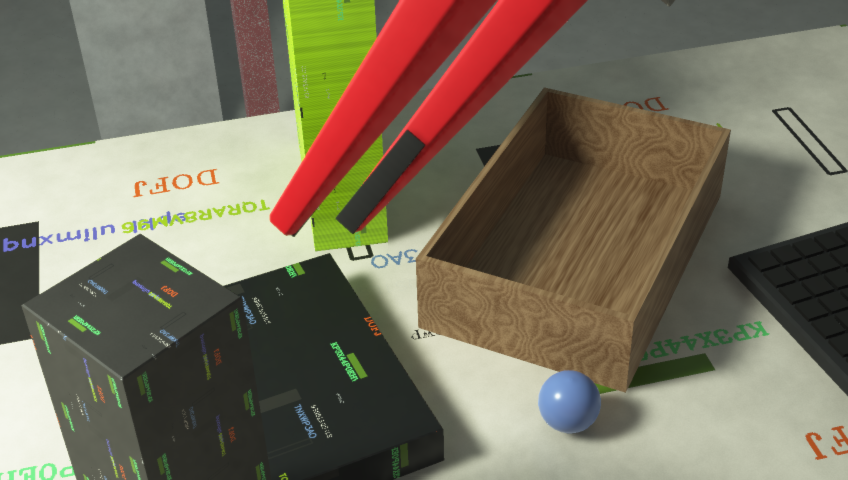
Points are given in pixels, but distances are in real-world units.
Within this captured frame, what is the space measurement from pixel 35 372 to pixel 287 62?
2.04 metres

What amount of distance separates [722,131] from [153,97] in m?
1.72

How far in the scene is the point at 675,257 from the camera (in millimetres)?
846

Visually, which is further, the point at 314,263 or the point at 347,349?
the point at 314,263

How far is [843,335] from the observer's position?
81.7 cm

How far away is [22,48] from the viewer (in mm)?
2891

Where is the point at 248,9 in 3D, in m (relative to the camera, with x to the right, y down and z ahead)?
(-0.310, -0.408, 2.144)

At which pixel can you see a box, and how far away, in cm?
(331, 381), 77.7 cm

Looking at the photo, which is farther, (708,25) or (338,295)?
(708,25)

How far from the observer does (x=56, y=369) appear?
56.0cm

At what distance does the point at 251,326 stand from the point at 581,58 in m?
2.08

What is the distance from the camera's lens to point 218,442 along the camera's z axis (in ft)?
1.90

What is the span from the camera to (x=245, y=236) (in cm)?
94.4

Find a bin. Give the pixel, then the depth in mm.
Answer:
(574, 236), 929 mm

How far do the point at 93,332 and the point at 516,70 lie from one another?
255 millimetres

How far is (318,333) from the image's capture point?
812mm

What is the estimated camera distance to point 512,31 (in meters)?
0.35

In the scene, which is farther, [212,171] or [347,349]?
[212,171]

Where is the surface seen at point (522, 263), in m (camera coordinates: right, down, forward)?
(0.074, 0.018, 0.906)
